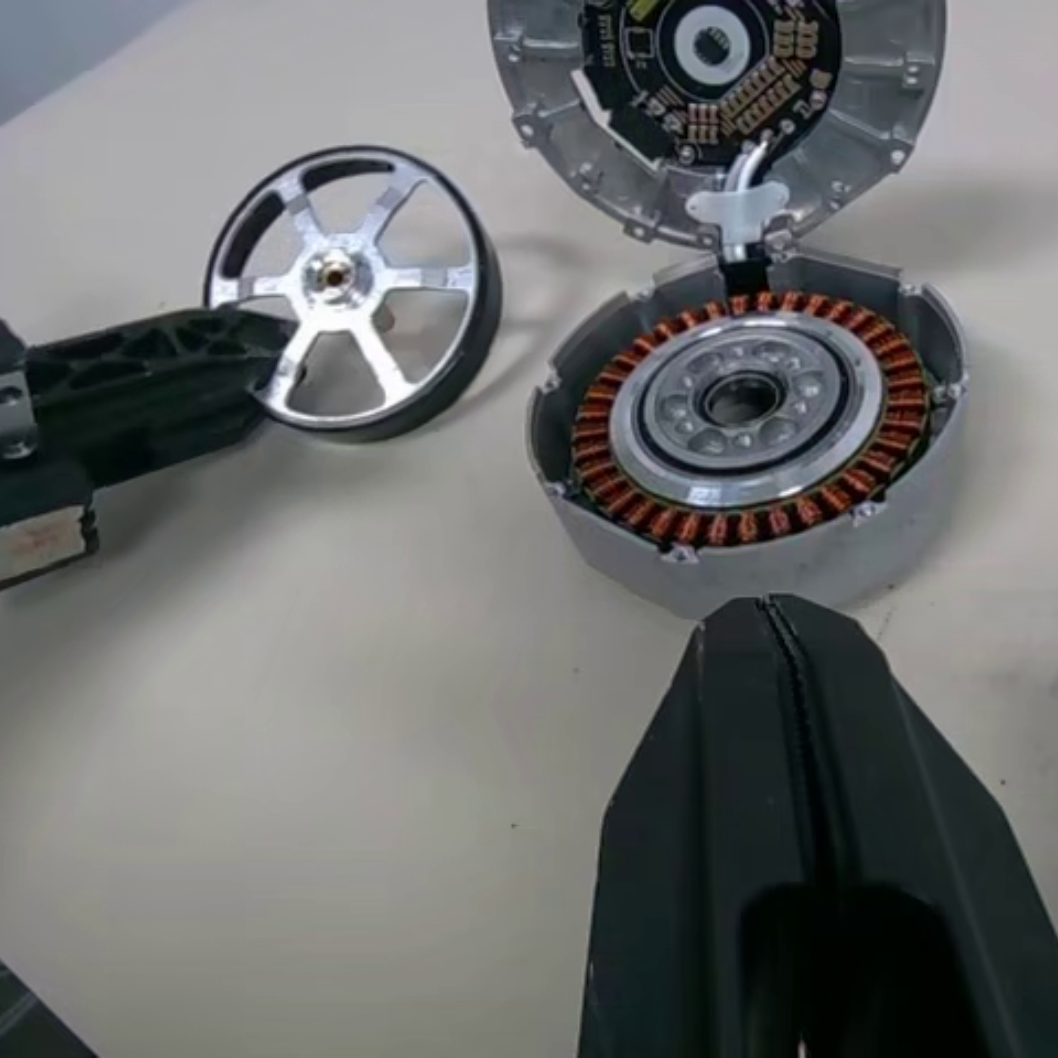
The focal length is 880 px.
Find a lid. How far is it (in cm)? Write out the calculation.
Position in the image: (642, 98)
Endpoints: (514, 123), (922, 123)
Span in the image = 922 - 514 = 408 px
Actual span: about 8.9 cm
Distance from the camera = focal length * actual span / span in the image = 880 * 8.9 / 408 = 19.2 cm
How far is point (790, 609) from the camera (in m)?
0.09
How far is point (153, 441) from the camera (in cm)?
23.7
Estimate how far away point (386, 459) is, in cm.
24.3
